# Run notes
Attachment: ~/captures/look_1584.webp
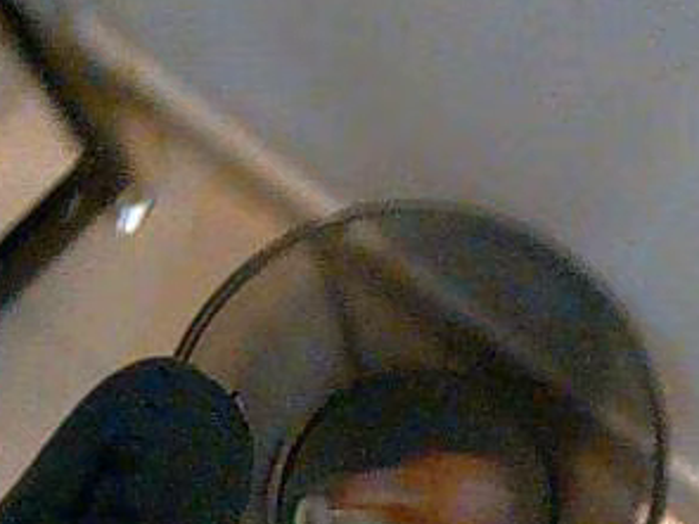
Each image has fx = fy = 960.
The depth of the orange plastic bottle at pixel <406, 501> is 66cm.
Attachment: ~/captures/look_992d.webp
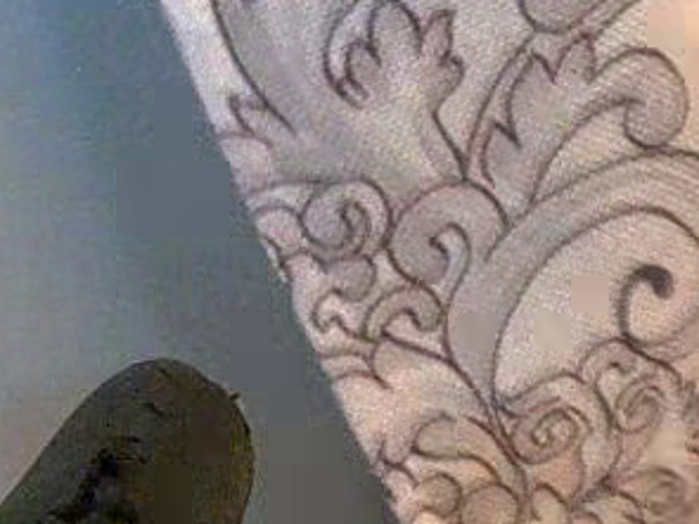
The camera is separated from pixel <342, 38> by 24cm.
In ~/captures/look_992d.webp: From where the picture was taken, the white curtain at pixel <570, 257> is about 25cm away.
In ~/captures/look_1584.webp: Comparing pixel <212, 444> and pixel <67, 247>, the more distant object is pixel <67, 247>.
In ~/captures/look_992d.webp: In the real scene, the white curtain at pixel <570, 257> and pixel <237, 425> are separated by 17cm, point to point.
